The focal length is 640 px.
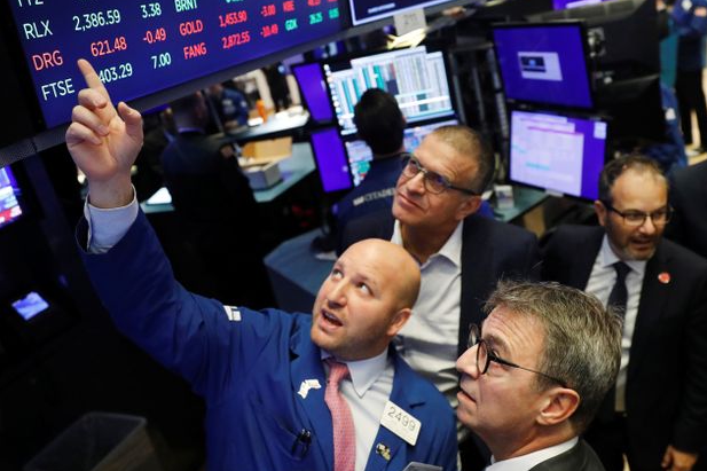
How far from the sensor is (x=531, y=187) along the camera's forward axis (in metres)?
3.33

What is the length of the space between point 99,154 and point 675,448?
79.3 inches

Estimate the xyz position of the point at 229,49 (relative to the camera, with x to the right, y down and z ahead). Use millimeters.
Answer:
(-371, -558, 1965)

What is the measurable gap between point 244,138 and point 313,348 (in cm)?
287

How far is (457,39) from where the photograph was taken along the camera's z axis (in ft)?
12.0

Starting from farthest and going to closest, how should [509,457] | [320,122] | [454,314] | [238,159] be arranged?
[238,159], [320,122], [454,314], [509,457]

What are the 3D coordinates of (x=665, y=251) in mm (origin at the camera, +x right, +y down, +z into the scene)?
(1011, 52, 2025)

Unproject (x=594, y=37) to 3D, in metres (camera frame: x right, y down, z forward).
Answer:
(1.29, -1.06, 3.40)

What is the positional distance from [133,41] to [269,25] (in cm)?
56

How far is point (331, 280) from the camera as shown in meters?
1.83

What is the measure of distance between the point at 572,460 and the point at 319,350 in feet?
2.47

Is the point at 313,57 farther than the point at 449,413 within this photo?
Yes

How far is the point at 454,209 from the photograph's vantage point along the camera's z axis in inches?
88.3

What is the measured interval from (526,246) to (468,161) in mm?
369

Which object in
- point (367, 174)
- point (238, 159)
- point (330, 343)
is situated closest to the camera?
point (330, 343)

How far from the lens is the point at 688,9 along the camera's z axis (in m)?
6.23

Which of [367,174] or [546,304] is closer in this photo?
[546,304]

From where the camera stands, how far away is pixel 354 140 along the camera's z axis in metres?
3.60

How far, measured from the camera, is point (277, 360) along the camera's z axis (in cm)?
179

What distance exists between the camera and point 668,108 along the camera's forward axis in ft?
11.4

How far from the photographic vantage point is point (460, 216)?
2.27 metres

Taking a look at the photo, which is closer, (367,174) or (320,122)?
(367,174)

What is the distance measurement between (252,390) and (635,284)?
1.28 meters
